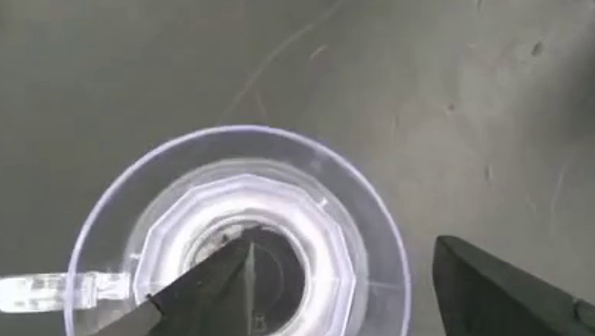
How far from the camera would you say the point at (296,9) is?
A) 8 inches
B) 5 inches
A

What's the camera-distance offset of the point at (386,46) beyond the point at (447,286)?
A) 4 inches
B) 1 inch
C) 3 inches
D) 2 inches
A

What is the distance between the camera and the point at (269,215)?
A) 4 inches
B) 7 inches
B

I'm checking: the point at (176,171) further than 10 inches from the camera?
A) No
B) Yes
A

